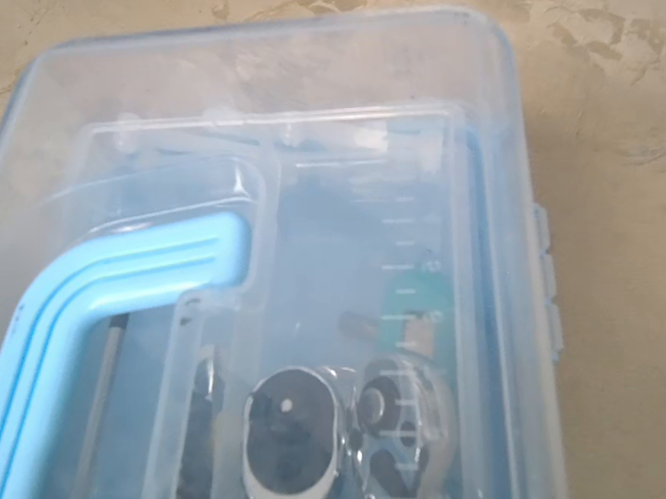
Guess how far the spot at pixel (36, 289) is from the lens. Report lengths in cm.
The depth is 11.5 centimetres.
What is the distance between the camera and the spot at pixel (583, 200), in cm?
It's roughly 24.2 centimetres from the lens.
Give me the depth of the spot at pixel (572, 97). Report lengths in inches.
10.6 inches, roughly.
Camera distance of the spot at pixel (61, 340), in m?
Its depth is about 0.113 metres.
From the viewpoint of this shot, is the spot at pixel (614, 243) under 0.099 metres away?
no
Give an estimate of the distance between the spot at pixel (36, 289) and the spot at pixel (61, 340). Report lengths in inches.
My estimate is 0.5 inches.
